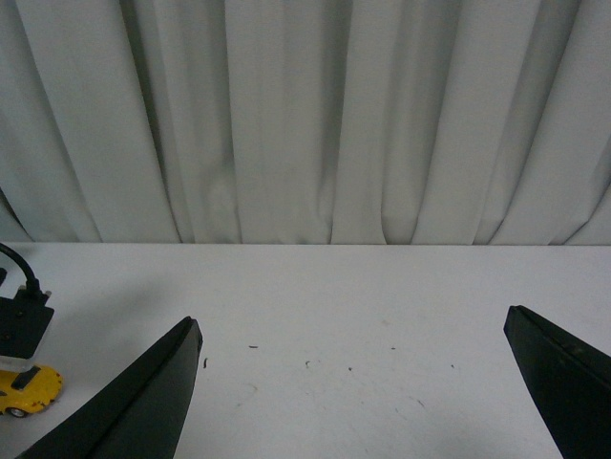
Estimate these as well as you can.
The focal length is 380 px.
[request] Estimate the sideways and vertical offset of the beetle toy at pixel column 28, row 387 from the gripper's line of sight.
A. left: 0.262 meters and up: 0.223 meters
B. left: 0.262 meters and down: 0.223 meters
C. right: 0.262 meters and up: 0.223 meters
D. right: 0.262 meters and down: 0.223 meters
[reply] B.
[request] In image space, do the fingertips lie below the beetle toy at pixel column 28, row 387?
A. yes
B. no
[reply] B.
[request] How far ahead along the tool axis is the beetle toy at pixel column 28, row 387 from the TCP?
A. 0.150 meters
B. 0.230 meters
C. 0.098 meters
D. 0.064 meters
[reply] A.
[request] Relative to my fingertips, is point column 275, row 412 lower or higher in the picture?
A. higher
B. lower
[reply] B.
